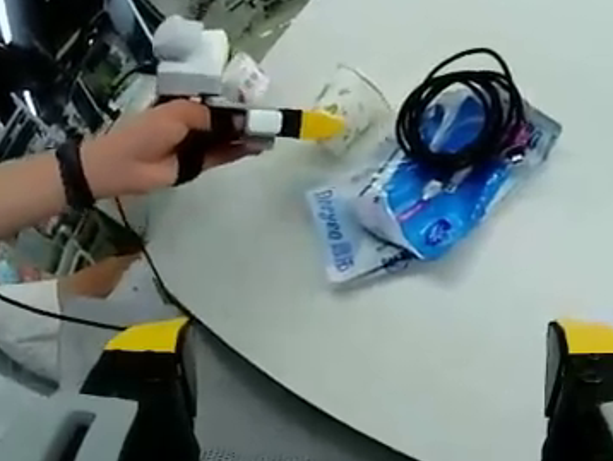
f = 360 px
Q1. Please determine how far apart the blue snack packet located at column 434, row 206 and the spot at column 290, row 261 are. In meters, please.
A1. About 0.160m.

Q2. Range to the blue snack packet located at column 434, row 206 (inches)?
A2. Maybe 9.8in.

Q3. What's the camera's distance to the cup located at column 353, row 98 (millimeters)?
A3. That's 336mm.

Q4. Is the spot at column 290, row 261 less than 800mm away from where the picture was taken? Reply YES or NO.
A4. YES

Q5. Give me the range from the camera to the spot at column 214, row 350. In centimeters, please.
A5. 37.3cm.

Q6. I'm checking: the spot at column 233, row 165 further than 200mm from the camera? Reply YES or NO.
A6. YES

